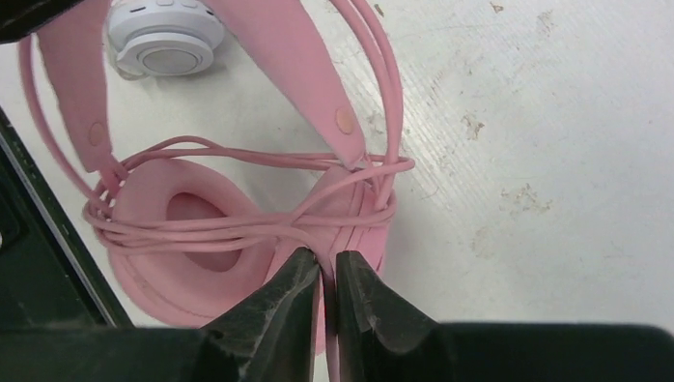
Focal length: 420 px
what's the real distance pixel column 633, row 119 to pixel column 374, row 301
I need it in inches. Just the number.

12.5

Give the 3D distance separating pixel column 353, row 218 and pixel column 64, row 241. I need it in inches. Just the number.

13.9

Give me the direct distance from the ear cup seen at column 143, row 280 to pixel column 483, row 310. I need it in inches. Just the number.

9.9

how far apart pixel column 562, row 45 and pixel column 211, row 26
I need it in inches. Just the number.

10.7

